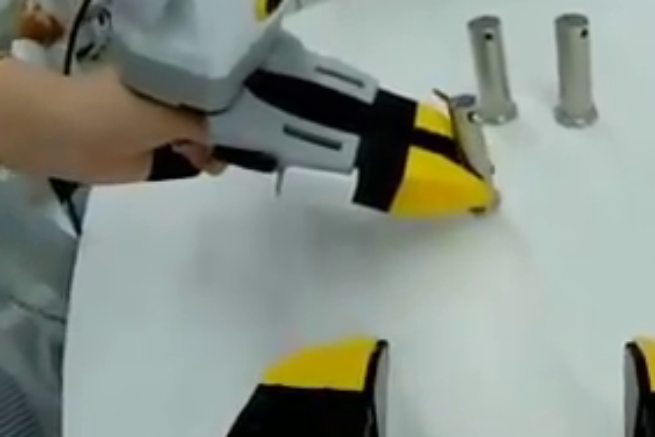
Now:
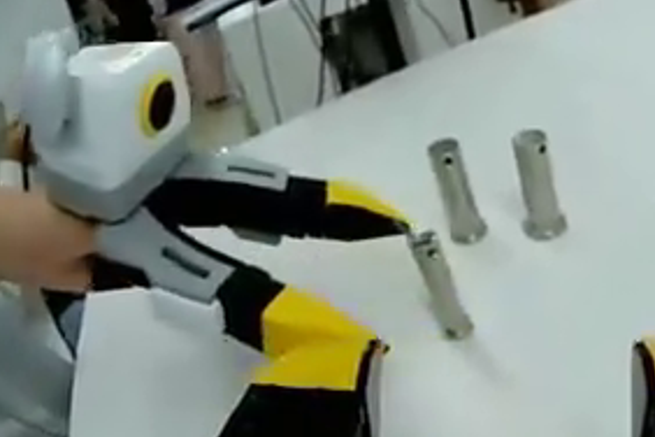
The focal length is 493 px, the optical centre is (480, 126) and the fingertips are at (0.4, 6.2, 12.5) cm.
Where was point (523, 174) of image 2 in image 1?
[561, 57]
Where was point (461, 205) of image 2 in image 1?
[494, 85]
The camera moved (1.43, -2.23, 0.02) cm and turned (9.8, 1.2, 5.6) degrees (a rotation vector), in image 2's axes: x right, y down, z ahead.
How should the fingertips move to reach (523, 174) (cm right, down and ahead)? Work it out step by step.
In image 1: (561, 57)
Lens distortion: small
Corrected for the turn = (561, 57) rotated by (-9.8, -1.2, -5.6) degrees = (547, 135)
Disparity in y = 135 − 174 = -39 px
Pixels from centre = 135 − 126 = 9 px
Depth = (focal length × move down − pixels from centre × move ahead) / disparity = (493 × (-2.23) − 9 × 0.02) / (-39) = (-1099.39 − 0.18) / (-39) = -1099.57 / (-39) = 28.2 cm
Right of the camera = (x − centre x) × depth / focal length = (523 − 480) × 28.2 / 493 = 2.5 cm
Down from the camera = (y − centre y) × depth / focal length = (174 − 126) × 28.2 / 493 = 2.7 cm
From the fingertips = (right, down, depth) − fingertips = (2.5, 2.7, 28.2) − (0.4, 6.2, 12.5) = (2.1, -3.5, 15.7) cm
Is that point where the fingertips would close? no
